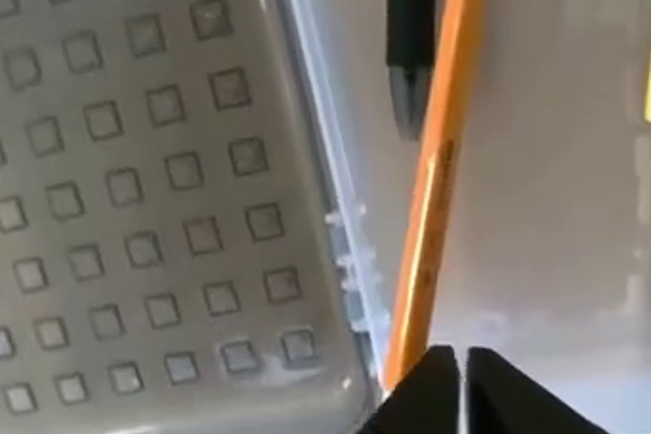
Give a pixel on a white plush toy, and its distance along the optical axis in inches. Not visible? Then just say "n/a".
n/a
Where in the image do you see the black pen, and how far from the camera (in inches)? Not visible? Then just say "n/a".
column 409, row 20, 5.3 inches
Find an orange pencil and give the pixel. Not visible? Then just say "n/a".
column 438, row 151
